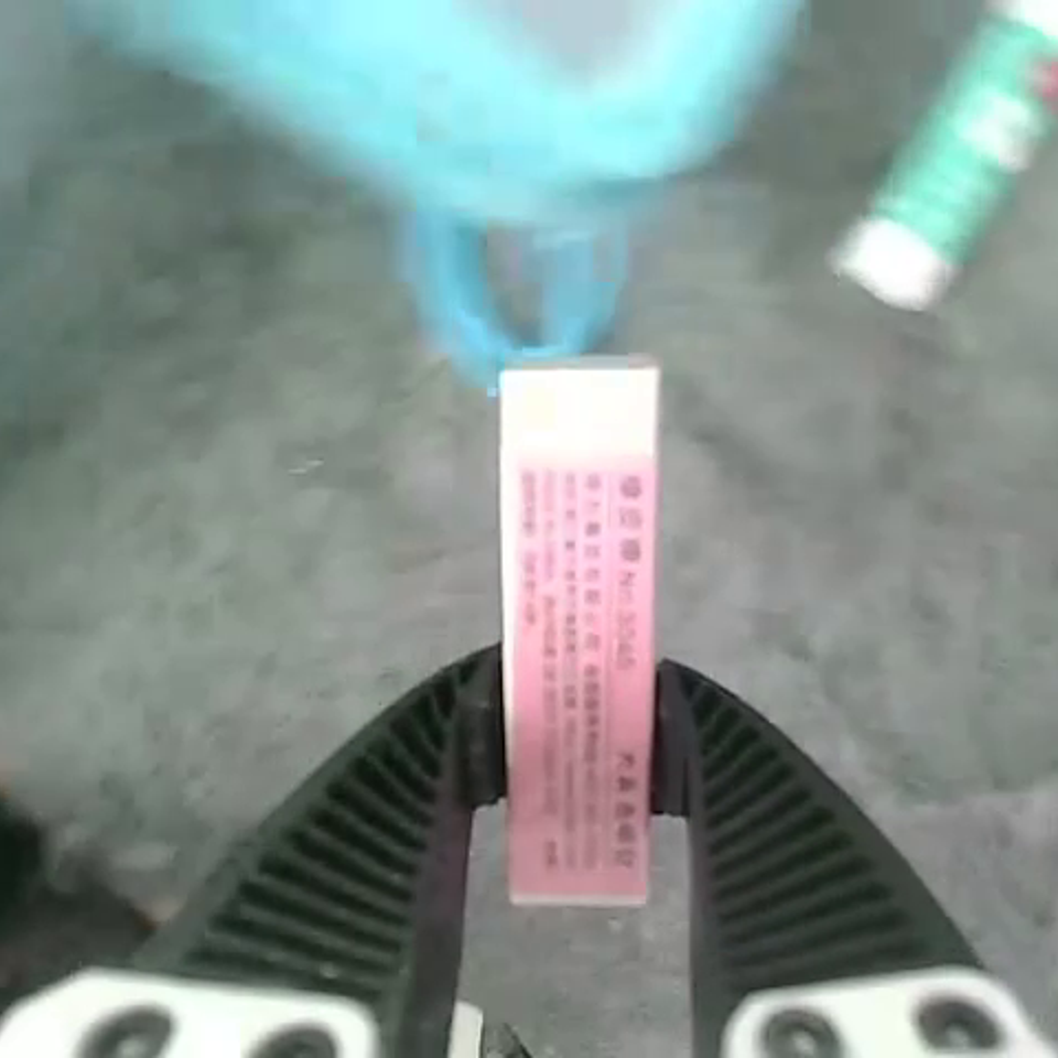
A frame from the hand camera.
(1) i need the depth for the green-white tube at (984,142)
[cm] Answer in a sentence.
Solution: Relative to the camera, the green-white tube at (984,142) sits at a depth of 21.2 centimetres.
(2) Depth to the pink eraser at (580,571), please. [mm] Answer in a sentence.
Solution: The pink eraser at (580,571) sits 115 millimetres from the camera.
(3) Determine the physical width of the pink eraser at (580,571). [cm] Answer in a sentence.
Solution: The real width of the pink eraser at (580,571) is roughly 1.8 centimetres.
